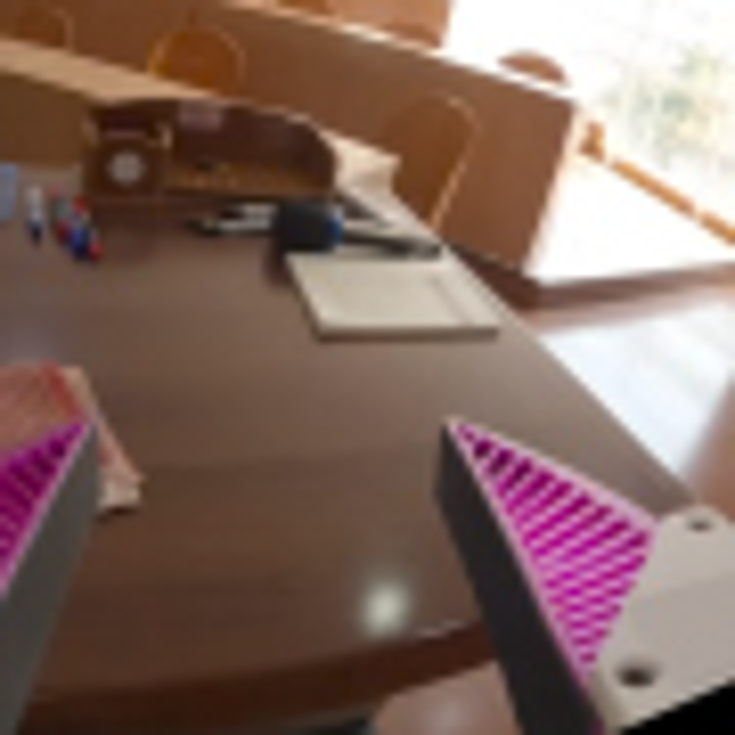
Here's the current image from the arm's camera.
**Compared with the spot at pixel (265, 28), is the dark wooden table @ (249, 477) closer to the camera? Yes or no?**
yes

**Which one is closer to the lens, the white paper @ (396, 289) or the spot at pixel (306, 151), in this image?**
the white paper @ (396, 289)

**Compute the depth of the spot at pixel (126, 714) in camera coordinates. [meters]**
about 0.456 meters

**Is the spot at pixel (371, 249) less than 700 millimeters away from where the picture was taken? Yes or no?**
no

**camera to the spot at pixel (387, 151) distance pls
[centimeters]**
about 264.1 centimeters

